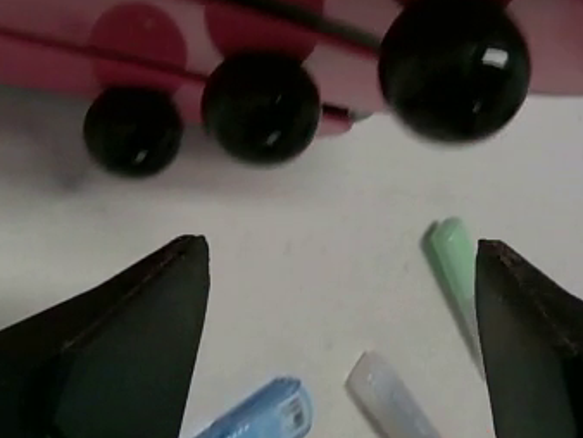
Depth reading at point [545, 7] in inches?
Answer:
About 5.0 inches.
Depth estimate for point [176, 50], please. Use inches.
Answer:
About 6.7 inches.
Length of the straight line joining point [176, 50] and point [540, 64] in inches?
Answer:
About 3.6 inches.
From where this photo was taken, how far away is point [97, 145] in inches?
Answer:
About 8.3 inches.
